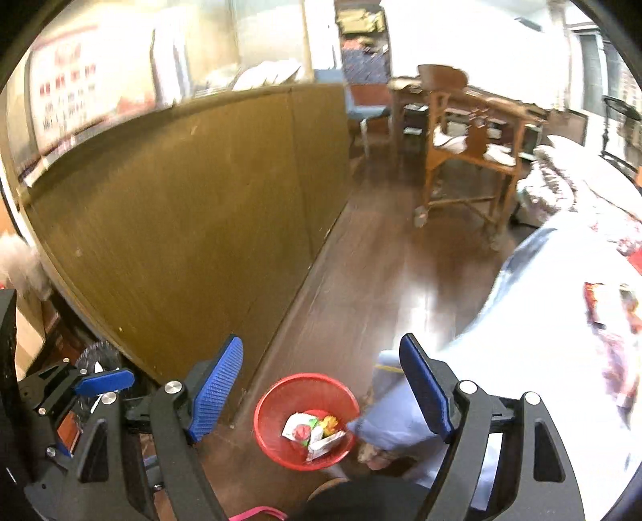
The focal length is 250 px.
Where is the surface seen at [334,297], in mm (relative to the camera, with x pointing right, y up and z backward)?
(42, -87, -880)

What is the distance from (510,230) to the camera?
1.104 meters

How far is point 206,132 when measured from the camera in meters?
0.308

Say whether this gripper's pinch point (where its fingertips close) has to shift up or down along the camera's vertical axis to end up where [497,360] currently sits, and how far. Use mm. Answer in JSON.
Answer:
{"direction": "down", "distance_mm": 37}

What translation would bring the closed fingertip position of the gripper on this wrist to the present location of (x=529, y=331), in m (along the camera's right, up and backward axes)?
(0.198, -0.020, -0.042)

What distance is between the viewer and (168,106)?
0.722 feet

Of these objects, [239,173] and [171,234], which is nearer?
[171,234]

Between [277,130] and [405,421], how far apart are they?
0.596 metres

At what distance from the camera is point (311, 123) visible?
66.2 cm

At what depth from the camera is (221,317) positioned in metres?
0.444

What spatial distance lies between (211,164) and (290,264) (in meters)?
0.420

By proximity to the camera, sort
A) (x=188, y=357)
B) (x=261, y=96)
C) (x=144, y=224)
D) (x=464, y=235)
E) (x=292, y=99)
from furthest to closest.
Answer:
(x=464, y=235)
(x=292, y=99)
(x=261, y=96)
(x=188, y=357)
(x=144, y=224)

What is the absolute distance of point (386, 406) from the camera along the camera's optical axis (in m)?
0.211

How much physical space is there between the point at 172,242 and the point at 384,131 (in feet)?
9.816

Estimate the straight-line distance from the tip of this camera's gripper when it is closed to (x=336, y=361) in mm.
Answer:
613

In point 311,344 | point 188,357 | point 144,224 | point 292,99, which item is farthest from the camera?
point 311,344

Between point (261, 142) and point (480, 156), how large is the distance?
2.824ft

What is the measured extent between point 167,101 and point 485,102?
0.972 m

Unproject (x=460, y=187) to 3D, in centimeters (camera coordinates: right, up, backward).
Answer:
(101.7, 63.5, -154.6)

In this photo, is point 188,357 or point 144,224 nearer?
point 144,224

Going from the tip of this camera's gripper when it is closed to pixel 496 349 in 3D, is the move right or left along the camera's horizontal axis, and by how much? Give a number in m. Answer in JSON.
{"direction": "right", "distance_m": 0.148}

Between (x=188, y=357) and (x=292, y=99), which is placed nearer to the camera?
(x=188, y=357)

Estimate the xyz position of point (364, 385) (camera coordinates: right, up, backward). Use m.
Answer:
(0.117, -0.313, -0.633)

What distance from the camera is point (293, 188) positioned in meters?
0.651

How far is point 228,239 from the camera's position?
0.427 m

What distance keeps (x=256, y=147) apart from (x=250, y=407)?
2.152 feet

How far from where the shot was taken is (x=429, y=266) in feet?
3.137
